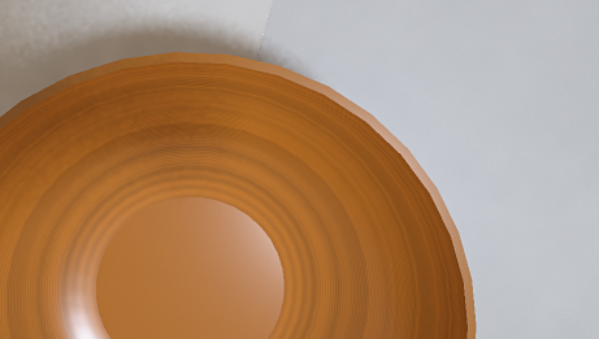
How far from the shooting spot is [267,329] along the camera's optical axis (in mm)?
256

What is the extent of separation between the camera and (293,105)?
21.0 cm

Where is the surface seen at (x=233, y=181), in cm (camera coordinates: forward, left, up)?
(24.2, 2.7, -0.5)

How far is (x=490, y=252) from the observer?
0.896 feet

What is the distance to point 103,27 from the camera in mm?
228

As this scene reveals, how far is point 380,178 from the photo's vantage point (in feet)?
0.724

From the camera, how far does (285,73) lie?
18.8cm

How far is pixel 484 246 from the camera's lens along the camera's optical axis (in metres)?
0.272

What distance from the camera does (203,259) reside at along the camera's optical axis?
0.246 metres

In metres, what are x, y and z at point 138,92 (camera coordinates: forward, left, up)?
(0.203, 0.057, 0.027)
